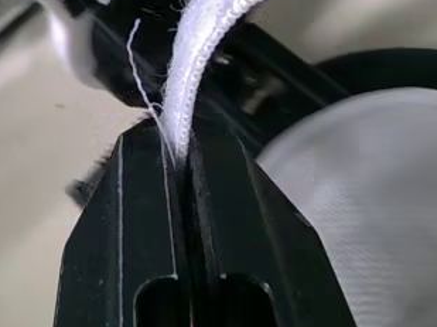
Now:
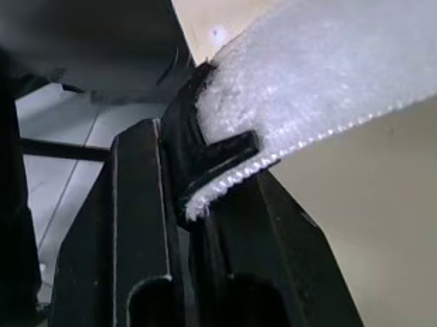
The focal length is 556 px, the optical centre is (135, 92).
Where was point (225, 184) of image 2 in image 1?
moved
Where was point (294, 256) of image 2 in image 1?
on the gripper
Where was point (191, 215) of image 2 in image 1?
moved
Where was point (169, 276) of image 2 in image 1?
on the gripper
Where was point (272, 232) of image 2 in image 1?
on the gripper
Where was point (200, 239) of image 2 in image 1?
on the gripper
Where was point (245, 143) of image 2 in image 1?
on the gripper
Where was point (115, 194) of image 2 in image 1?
on the gripper
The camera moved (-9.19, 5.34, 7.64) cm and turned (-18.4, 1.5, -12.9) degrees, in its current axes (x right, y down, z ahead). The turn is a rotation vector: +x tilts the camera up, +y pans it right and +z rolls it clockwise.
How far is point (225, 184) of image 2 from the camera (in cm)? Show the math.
Match in image 1: it moved, so can't triangulate
Depth by eye ≈ 6.9 cm
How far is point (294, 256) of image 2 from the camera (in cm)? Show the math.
Match in image 1: it moves with the camera, so can't triangulate
Depth by eye ≈ 6.5 cm
